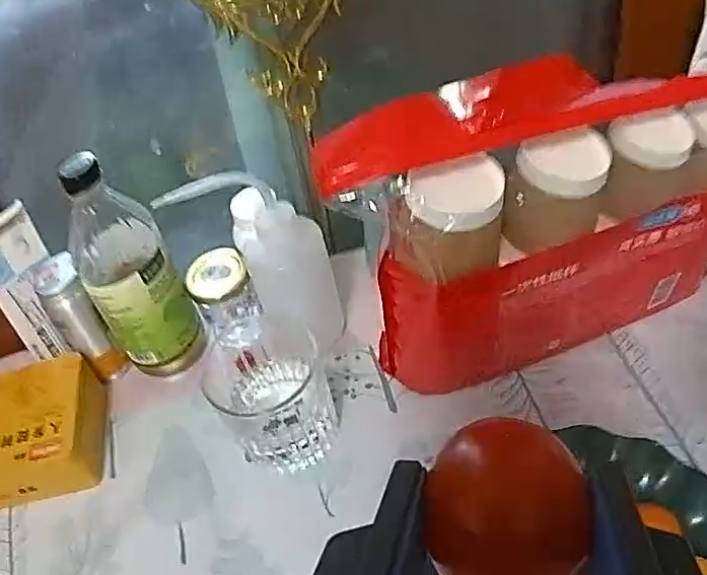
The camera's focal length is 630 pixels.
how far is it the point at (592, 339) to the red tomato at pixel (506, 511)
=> roughly 403 mm
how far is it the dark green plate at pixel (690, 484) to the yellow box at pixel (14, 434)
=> roughly 506 mm
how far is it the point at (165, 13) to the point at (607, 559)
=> roughly 482 mm
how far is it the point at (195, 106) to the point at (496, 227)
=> roughly 296 mm
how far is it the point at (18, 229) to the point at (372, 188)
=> roughly 354 mm
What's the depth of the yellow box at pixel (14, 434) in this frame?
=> roughly 444 mm
